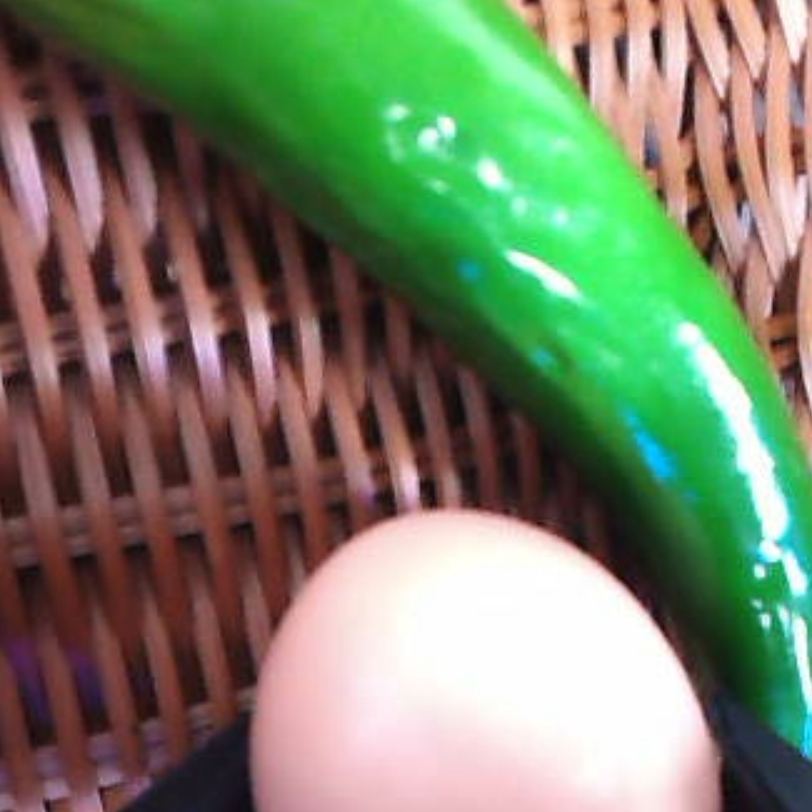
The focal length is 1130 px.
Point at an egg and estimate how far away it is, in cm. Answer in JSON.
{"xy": [485, 768], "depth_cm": 8.7}
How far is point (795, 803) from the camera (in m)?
0.099
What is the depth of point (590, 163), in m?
0.098
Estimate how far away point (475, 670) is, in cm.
9.1
